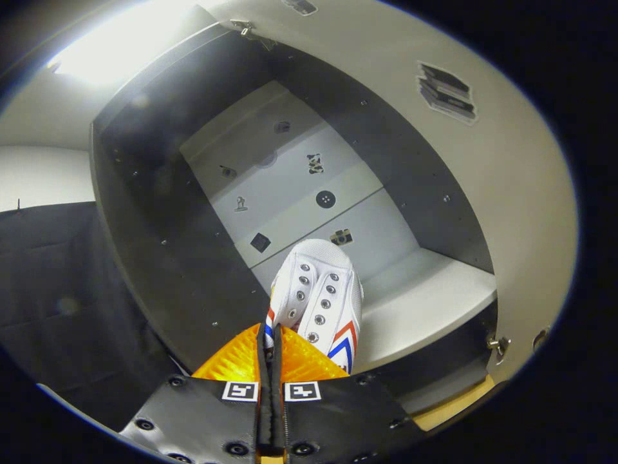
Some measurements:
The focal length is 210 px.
dist point (226,166) to the back panel at (300,187): 191 mm.
range offset the back panel at (300,187) behind the open shoe cabinet at (165,245): 167 mm.
dist point (295,230) to point (154,341): 816 mm.
closer: point (212,194) or point (154,341): Point (212,194).
estimated depth of point (372,287): 375 mm.
point (295,230)/point (123,265) closer to camera: Point (123,265).
Distance (the open shoe cabinet at (165,245), point (123,265)): 92 mm.
point (302,209) distance from viewpoint: 432 mm.
